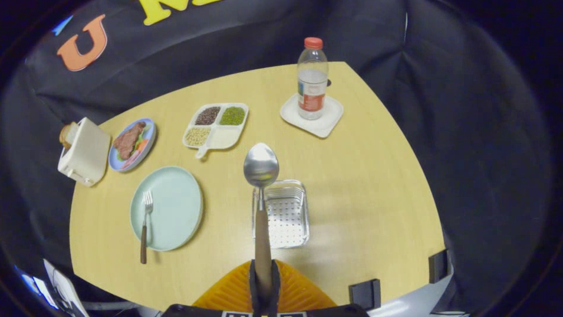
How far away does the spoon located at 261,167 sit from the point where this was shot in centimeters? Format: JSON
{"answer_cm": 20.0}
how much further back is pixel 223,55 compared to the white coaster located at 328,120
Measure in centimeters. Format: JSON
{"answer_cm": 16.8}
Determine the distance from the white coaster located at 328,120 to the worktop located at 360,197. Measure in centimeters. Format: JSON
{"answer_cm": 21.8}
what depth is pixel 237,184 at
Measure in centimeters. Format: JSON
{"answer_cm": 37.4}
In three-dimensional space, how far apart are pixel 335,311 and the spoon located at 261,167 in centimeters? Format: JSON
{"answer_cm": 16.8}
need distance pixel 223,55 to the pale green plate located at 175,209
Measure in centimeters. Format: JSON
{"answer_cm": 64.4}
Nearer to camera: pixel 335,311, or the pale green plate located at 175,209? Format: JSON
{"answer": "pixel 335,311"}
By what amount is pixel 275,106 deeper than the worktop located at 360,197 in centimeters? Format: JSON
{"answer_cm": 16.0}
